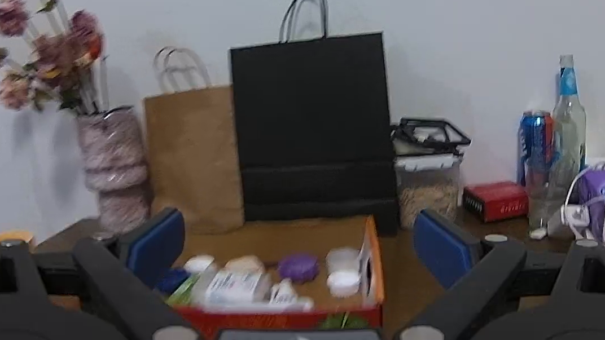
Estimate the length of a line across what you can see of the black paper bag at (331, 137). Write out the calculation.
Actual span: about 25.1 cm
Endpoints: (237, 146), (391, 132)
Apparent span = sqrt((391 - 237)^2 + (146 - 132)^2) = 155 px
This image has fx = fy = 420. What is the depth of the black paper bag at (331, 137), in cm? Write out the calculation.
Distance from the camera = focal length * actual span / apparent span = 420 * 25.1 / 155 = 68.0 cm
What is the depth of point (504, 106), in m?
0.705
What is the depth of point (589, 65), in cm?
66.0
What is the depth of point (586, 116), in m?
0.673
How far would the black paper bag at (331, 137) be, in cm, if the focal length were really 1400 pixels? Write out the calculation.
Distance from the camera = focal length * actual span / apparent span = 1400 * 25.1 / 155 = 226.7 cm
